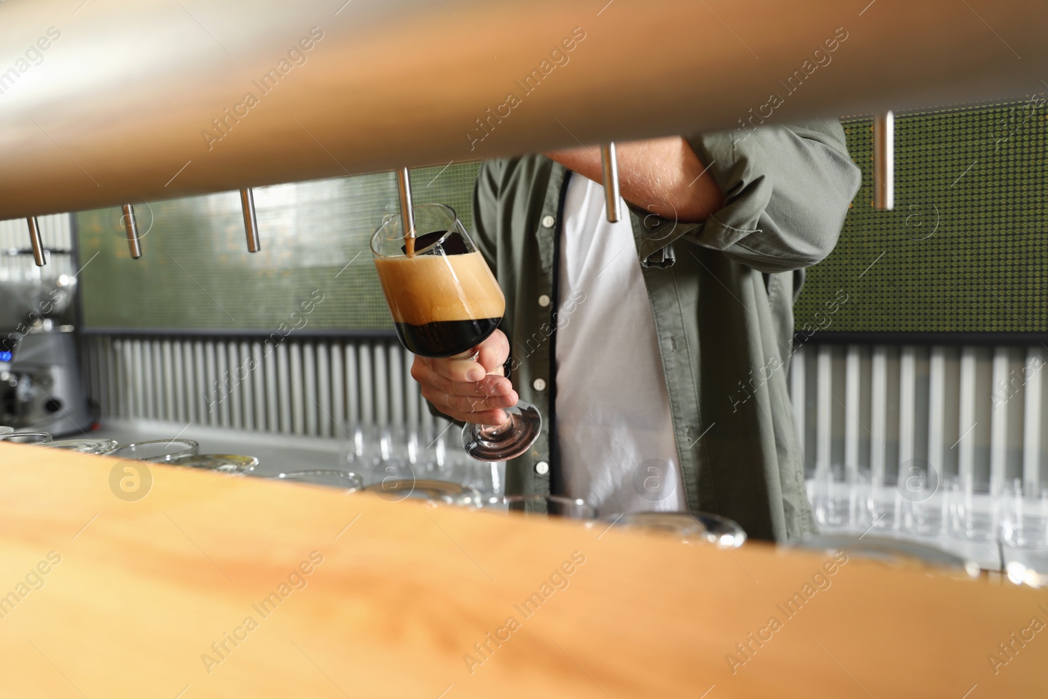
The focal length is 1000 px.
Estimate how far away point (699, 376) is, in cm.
104.3
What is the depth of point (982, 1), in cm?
29.1
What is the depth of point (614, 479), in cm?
107.3
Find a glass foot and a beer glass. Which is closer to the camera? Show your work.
Glass foot: at (504, 435), depth ≈ 79.6 cm
Beer glass: at (449, 311), depth ≈ 64.1 cm
Compare the depths: 64.1 < 79.6
Closer: beer glass
